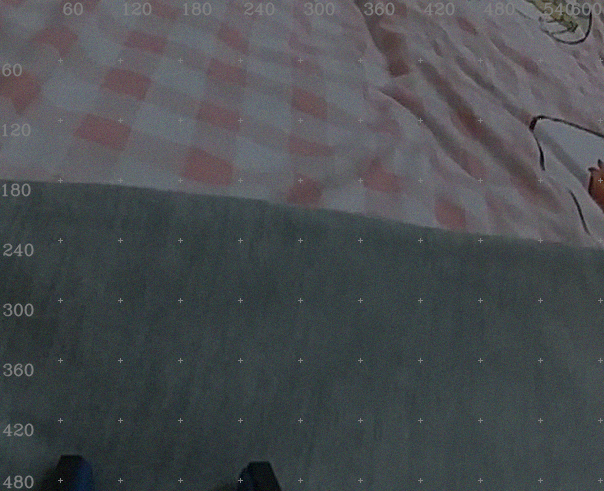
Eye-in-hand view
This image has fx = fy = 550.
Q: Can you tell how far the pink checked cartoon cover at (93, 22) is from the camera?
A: 21.3 cm
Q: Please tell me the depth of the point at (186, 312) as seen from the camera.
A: 12.9 cm
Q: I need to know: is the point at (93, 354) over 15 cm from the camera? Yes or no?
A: No
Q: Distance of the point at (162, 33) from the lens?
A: 23.2 cm
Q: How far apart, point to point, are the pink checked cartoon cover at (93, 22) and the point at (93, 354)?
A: 16.4 cm
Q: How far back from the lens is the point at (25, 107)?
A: 16.6 cm
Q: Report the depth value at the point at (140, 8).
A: 23.8 cm
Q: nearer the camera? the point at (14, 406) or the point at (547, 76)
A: The point at (14, 406)
